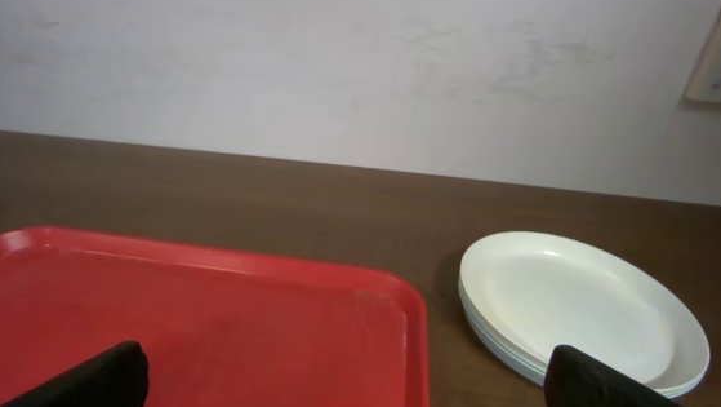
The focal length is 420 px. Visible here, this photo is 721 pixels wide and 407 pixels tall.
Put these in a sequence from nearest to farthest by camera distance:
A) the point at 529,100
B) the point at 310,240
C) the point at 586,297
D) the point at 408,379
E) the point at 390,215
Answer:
the point at 408,379 < the point at 586,297 < the point at 310,240 < the point at 390,215 < the point at 529,100

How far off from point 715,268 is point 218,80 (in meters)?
0.648

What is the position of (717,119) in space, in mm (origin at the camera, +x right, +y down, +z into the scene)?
(454, -106, 547)

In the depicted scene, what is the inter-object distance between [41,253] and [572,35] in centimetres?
63.2

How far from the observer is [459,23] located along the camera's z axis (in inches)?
20.76

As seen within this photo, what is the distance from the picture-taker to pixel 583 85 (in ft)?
1.789

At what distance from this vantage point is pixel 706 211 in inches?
23.09

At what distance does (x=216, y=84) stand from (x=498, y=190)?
430 millimetres

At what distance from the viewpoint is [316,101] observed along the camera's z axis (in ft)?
1.943

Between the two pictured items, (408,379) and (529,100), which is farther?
(529,100)

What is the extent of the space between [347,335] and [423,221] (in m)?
0.210

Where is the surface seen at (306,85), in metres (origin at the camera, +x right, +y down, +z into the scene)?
(-0.076, -0.163, 0.584)

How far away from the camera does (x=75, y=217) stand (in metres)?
0.450

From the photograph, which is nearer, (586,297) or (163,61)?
(586,297)

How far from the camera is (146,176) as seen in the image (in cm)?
55.4

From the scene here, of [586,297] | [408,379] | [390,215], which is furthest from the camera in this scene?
[390,215]

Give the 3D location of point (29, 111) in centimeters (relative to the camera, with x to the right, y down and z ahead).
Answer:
(-53.1, -14.7, 64.7)

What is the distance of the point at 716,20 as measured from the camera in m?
0.498

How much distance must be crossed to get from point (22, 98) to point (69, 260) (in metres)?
0.423

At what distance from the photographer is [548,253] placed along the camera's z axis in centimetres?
42.7

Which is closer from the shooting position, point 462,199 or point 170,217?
point 170,217

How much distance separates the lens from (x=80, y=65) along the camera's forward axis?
0.603 meters

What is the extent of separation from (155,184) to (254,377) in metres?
0.349
